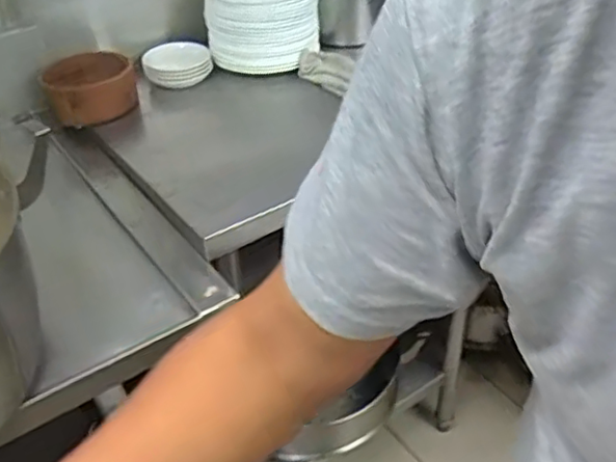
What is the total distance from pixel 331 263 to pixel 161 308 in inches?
20.05

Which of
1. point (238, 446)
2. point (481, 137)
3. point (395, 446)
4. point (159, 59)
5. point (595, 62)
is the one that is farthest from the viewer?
point (395, 446)

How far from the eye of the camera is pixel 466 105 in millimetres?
260

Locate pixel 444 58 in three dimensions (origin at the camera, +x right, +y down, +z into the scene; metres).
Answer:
(0.053, -0.067, 0.261)

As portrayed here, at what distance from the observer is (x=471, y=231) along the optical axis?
0.951 feet

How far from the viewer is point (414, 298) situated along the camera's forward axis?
35.1 cm

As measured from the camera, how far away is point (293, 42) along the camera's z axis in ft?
3.887

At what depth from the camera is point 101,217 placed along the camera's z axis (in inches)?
32.20

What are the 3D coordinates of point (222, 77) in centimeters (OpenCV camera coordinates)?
(-15.1, -27.3, 118.7)

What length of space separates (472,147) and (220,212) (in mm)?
606

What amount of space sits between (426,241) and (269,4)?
93.6 cm

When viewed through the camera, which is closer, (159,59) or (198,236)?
(198,236)

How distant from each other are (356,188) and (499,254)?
80 millimetres

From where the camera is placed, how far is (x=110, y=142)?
1071 millimetres

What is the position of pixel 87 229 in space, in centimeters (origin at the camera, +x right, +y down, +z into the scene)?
(-25.5, -0.1, 77.9)

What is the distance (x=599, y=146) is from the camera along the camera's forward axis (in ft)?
0.781

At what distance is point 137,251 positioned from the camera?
0.818 meters

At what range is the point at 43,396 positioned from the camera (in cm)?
69.1

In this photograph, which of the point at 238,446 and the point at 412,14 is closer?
the point at 412,14

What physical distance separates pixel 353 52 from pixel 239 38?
29.5 cm

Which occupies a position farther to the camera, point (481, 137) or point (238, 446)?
point (238, 446)

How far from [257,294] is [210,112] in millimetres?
759

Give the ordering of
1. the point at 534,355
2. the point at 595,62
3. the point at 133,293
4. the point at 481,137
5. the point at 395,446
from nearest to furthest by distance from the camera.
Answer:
the point at 595,62 < the point at 481,137 < the point at 534,355 < the point at 133,293 < the point at 395,446
